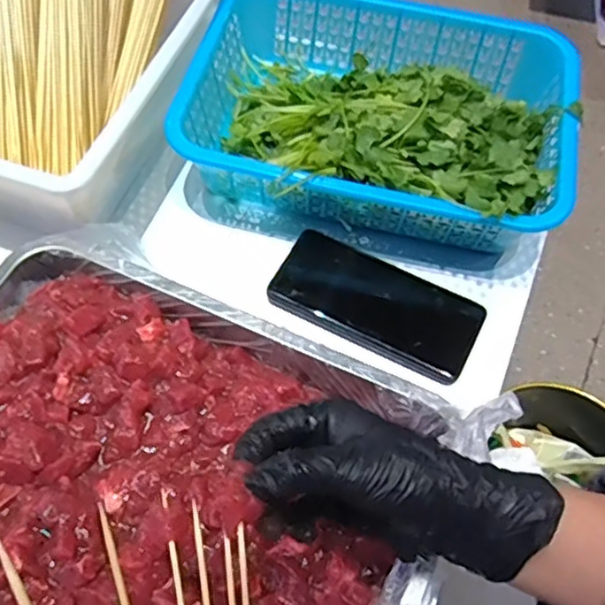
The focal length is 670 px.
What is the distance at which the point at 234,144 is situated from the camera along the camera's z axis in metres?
0.606

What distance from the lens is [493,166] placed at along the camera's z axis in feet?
1.719

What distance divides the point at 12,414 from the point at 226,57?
366 mm

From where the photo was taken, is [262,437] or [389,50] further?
[389,50]

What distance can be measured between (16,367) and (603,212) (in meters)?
1.264

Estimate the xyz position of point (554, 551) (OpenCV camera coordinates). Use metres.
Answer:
(0.124, 0.123, 0.323)

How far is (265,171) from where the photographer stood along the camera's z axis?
507 mm

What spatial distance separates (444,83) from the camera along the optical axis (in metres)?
0.587

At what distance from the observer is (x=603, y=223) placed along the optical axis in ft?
4.507

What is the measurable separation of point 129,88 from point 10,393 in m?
0.274

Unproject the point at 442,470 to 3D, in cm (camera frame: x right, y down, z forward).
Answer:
(6.7, 8.1, 31.6)

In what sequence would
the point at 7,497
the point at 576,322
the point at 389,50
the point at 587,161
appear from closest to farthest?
the point at 7,497 < the point at 389,50 < the point at 576,322 < the point at 587,161

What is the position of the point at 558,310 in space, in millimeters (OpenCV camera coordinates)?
(472, 19, 1243)

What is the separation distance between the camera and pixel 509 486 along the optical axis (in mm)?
318

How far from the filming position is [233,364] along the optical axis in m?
0.468

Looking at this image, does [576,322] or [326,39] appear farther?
[576,322]

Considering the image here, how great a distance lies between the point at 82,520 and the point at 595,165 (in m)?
1.361

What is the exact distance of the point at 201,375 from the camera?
18.00 inches

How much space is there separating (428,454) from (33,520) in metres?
0.238

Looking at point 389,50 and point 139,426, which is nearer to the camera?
point 139,426

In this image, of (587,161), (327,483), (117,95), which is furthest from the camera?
(587,161)

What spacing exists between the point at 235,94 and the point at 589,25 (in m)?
1.448

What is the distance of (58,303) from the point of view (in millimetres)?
468
